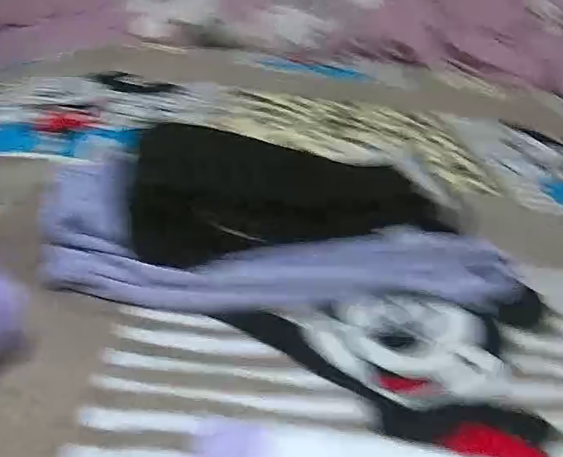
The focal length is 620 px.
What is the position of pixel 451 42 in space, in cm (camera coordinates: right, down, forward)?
(35.3, -40.1, 122.7)

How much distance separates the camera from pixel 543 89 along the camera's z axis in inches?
48.13

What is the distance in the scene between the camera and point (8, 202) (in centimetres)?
44.5

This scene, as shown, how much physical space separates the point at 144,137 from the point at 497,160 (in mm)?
438

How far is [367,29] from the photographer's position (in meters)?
1.210

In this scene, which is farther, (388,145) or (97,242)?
(388,145)

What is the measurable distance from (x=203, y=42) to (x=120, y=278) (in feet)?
3.006

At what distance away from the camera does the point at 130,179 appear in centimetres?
35.6

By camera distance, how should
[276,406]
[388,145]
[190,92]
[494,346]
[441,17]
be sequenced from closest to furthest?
[276,406]
[494,346]
[388,145]
[190,92]
[441,17]

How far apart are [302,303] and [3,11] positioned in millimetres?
1289

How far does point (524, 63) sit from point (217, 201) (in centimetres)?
111.2

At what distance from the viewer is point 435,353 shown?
0.316m

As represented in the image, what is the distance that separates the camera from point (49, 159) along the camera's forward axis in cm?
53.7

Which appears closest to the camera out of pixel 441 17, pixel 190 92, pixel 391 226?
pixel 391 226

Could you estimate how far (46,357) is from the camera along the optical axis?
28.0 centimetres

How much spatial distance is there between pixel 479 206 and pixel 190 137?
0.888ft

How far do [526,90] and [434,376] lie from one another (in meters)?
1.071

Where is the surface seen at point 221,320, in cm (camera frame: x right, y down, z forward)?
(-3.2, 4.9, 32.6)

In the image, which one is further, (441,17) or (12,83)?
(441,17)

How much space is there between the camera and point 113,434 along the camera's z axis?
0.784 feet

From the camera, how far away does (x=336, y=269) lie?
13.96 inches

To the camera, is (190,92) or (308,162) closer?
(308,162)

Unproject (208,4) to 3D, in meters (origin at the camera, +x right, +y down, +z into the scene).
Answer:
(-0.141, -0.457, 1.183)
